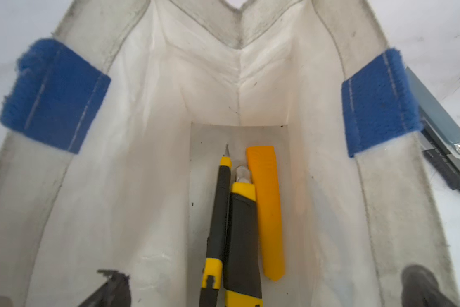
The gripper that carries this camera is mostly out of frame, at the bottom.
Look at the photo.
How far left or right of the fingertips is the black-and-yellow cutter @ (218, 233)?
A: 5.0 cm right
B: 5.0 cm left
B
I want to know how far the black-and-yellow cutter @ (218, 233) is from the camera.
A: 16.6 cm
B: 28.1 cm
C: 5.8 cm
D: 9.8 cm
B
